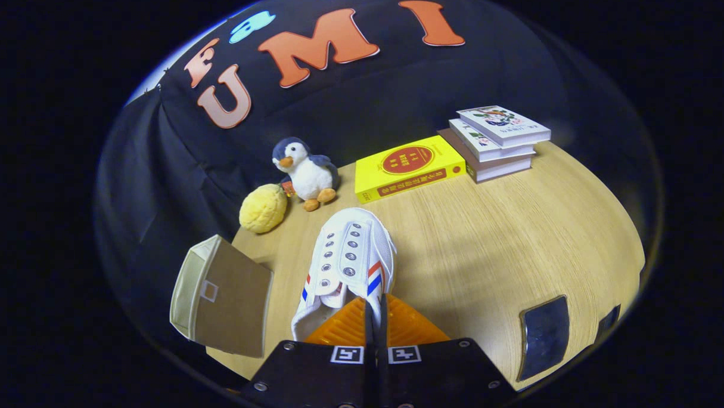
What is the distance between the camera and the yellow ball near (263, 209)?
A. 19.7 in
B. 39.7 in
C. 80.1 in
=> A. 19.7 in
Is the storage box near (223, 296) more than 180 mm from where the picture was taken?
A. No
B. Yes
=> B. Yes
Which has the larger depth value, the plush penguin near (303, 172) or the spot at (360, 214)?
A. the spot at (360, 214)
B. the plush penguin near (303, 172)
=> B. the plush penguin near (303, 172)
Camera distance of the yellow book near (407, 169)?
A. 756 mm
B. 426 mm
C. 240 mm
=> B. 426 mm
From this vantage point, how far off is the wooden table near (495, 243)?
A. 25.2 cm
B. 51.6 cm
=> A. 25.2 cm
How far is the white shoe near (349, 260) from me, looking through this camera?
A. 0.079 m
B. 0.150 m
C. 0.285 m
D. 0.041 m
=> B. 0.150 m
